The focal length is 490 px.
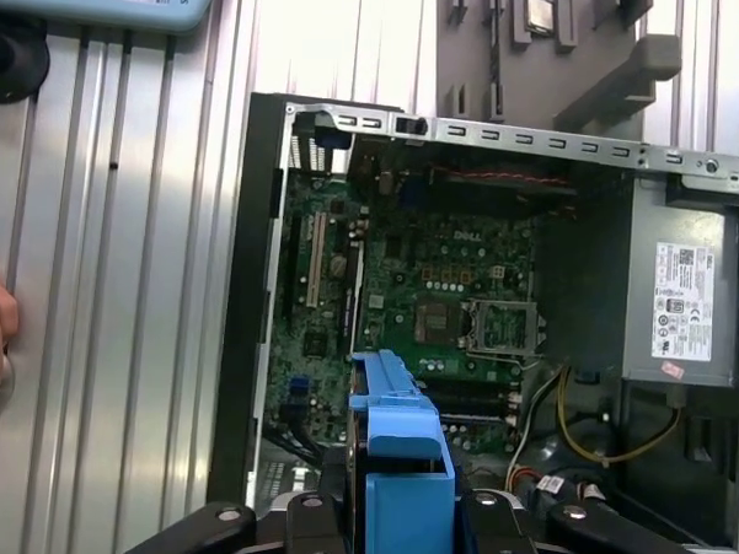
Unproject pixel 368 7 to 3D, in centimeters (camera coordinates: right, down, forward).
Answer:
(-0.1, -27.1, 48.9)

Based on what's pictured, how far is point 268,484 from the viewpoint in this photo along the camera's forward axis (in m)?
0.443

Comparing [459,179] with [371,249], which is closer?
[459,179]

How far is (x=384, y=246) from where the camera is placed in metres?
0.458

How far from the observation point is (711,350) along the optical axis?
33.1 cm

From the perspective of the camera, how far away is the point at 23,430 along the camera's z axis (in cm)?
43.1

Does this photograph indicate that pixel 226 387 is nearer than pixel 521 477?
Yes

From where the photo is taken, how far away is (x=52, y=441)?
0.433 m

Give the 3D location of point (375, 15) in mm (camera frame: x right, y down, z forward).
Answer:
(6, -263, 490)

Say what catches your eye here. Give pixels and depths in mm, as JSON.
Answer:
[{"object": "motherboard", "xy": [435, 300], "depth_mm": 459}]

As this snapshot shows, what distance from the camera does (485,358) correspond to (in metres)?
0.460

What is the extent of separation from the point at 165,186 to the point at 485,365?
348 millimetres

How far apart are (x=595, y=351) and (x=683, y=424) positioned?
114 millimetres

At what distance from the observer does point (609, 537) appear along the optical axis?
105 mm

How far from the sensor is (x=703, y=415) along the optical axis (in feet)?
1.108

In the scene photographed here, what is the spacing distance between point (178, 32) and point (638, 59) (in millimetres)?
391

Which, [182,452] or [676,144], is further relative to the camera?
[676,144]

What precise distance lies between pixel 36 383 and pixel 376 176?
36.5 centimetres
